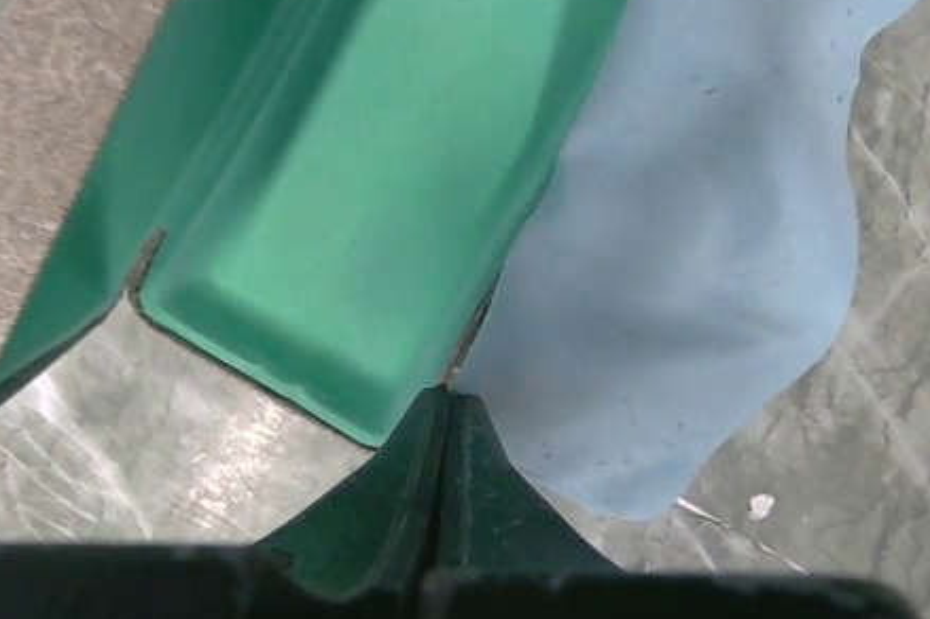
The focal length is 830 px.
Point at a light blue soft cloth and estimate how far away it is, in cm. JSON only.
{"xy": [676, 280], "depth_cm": 16.3}
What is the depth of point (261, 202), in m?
0.18
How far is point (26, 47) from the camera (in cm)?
9.6
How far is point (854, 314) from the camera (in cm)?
18.9
